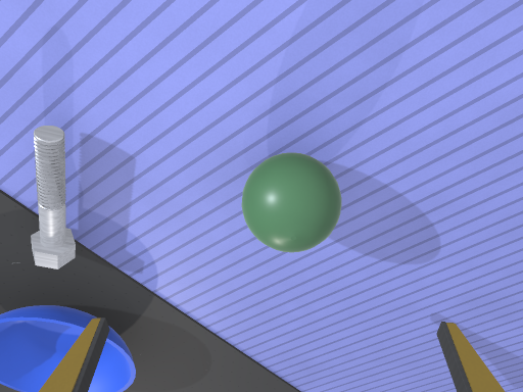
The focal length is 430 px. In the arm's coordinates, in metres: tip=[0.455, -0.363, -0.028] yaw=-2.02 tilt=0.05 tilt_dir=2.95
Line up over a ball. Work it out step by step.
Ball: pixel (291, 202)
Going straight down, the gripper lands at: (270, 222)
Error right in the picture ≈ 0.008 m
Error up in the picture ≈ 0.007 m
Picture right, in the arm's axes = (cos(yaw), sin(yaw)) = (cos(-2.02), sin(-2.02)) = (-0.434, -0.901)
Picture up, in the arm's axes = (-sin(yaw), cos(yaw)) = (0.901, -0.434)
Move = error right · picture right + error up · picture up = 0.008 · (-0.434, -0.901) + 0.007 · (0.901, -0.434) = (0.003, -0.010) m
Goal = tip + move = (0.455, -0.363) + (0.003, -0.010) = (0.458, -0.373) m
Distance to move = √(0.003² + (-0.010)²) = 0.010 m
Already lined up (within 0.02 m)? 0.010 < 0.02, so yes
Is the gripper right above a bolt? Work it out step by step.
Bolt: pixel (51, 200)
Going straight down, the gripper lands at: (270, 222)
Error right in the picture ≈ -0.099 m
Error up in the picture ≈ -0.009 m (as if seen from straight overhead; perspective puts the point's pixel above the landing spot)
Picture right, in the arm's axes = (cos(yaw), sin(yaw)) = (cos(-2.02), sin(-2.02)) = (-0.434, -0.901)
Picture up, in the arm's axes = (-sin(yaw), cos(yaw)) = (0.901, -0.434)
Move = error right · picture right + error up · picture up = -0.099 · (-0.434, -0.901) + (-0.009) · (0.901, -0.434) = (0.035, 0.093) m
Goal = tip + move = (0.455, -0.363) + (0.035, 0.093) = (0.490, -0.270) m
Distance to move = √(0.035² + 0.093²) = 0.099 m
Lined up (within 0.02 m)? 0.099 ≥ 0.02, so no
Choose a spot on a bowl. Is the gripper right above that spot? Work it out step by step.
Bowl: pixel (50, 343)
Going straight down, the gripper lands at: (270, 222)
Error right in the picture ≈ -0.149 m
Error up in the picture ≈ -0.145 m
Picture right, in the arm's axes = (cos(yaw), sin(yaw)) = (cos(-2.02), sin(-2.02)) = (-0.434, -0.901)
Picture up, in the arm's axes = (-sin(yaw), cos(yaw)) = (0.901, -0.434)
Move = error right · picture right + error up · picture up = -0.149 · (-0.434, -0.901) + (-0.145) · (0.901, -0.434) = (-0.066, 0.197) m
Goal = tip + move = (0.455, -0.363) + (-0.066, 0.197) = (0.389, -0.166) m
Distance to move = √((-0.066)² + 0.197²) = 0.208 m
Lined up (within 0.02 m)? 0.208 ≥ 0.02, so no
